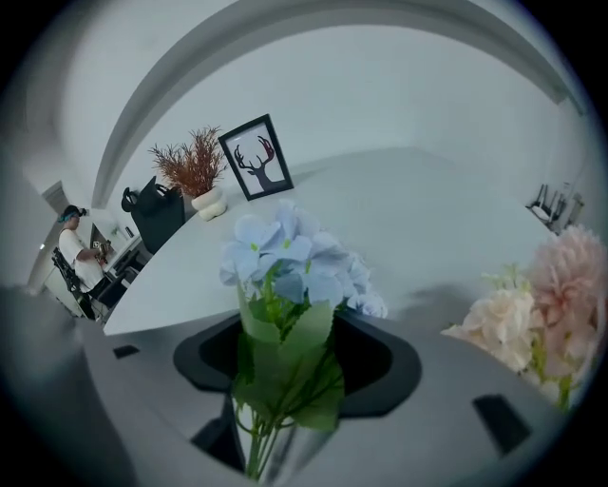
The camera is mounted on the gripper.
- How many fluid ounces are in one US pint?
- There are 16 US fluid ounces in one US pint.
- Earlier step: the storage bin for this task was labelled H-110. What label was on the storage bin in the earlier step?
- The storage bin was labelled H-110.
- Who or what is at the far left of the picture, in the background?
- A person sitting on a chair
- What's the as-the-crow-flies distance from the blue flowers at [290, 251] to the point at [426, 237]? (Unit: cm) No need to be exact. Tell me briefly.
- 18 centimetres or so.
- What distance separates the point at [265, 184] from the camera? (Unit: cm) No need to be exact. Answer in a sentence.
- Its depth is about 39 centimetres.
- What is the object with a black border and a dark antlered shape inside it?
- It is a framed picture of a deer.
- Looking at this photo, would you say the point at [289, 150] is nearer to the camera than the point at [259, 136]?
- No.
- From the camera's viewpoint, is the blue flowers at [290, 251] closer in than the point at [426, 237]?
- Yes.
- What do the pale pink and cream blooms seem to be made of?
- They look like artificial flowers, probably made of fabric.
